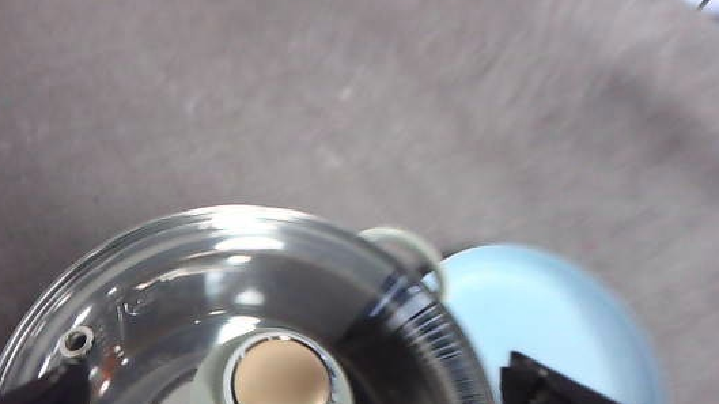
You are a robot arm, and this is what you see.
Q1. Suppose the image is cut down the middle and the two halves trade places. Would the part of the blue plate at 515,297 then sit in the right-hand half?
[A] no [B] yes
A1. [A]

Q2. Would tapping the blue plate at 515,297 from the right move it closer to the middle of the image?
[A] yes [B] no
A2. [A]

